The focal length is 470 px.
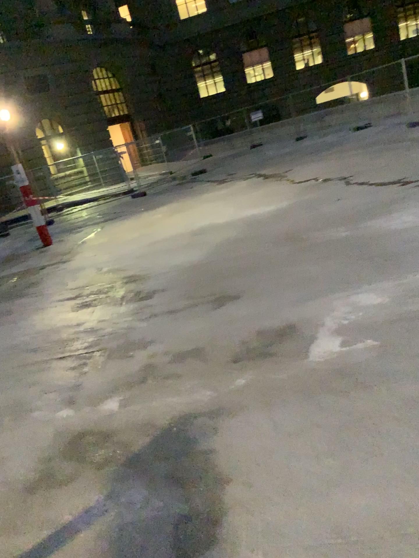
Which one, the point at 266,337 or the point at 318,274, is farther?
the point at 318,274

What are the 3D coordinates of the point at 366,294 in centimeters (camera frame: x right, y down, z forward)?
(127, 17, 373)

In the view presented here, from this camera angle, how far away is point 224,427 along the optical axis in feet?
8.34

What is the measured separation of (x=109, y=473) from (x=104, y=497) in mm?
173

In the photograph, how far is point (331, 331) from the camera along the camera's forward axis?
3297mm

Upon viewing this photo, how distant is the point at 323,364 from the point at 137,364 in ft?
4.76

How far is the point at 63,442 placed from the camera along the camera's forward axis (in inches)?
111

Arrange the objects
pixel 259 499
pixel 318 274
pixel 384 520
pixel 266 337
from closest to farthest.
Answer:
1. pixel 384 520
2. pixel 259 499
3. pixel 266 337
4. pixel 318 274

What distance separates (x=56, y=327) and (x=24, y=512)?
2777 millimetres

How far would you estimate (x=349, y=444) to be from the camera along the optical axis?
2168mm

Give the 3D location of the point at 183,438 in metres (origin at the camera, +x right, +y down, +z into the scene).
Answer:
(-0.14, 0.91, 2.55)

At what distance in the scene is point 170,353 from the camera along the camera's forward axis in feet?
11.9

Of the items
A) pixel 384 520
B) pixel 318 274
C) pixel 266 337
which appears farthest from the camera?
pixel 318 274

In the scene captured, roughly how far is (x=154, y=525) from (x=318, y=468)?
76 cm

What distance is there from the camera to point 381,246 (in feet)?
15.5

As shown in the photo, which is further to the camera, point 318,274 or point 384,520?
point 318,274

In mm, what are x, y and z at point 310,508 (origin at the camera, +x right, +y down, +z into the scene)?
(411, 953, 1884)

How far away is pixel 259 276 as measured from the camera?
15.9 feet

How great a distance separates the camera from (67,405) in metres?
3.25

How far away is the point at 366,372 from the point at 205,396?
977mm

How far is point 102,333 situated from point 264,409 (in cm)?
226

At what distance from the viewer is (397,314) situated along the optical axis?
328 cm
